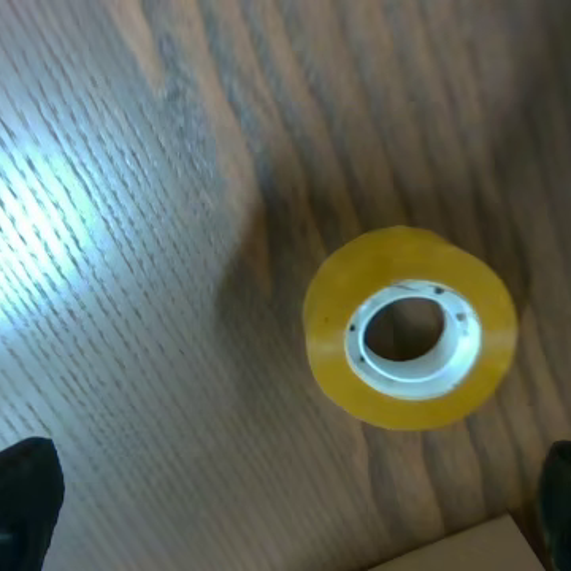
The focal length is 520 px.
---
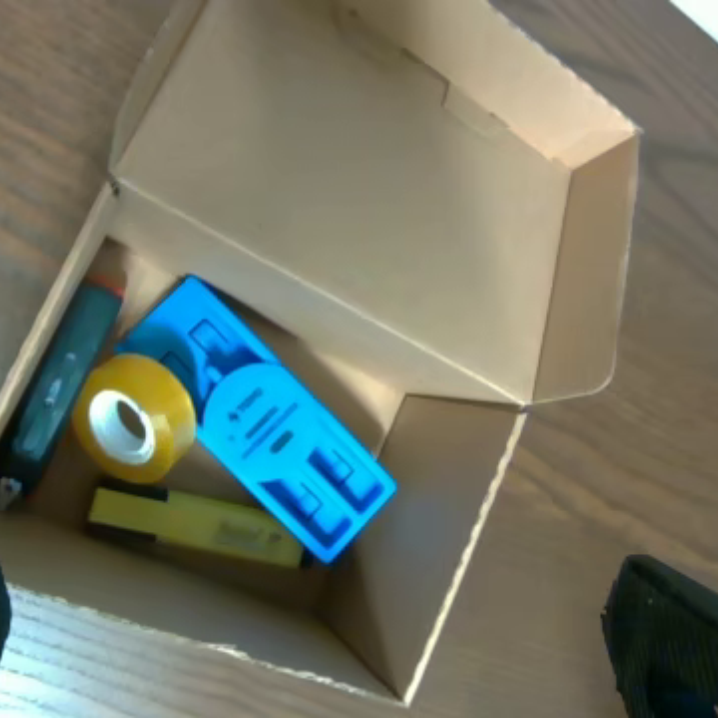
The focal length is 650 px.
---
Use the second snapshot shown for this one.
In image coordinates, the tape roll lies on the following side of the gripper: left.
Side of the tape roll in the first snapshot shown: right.
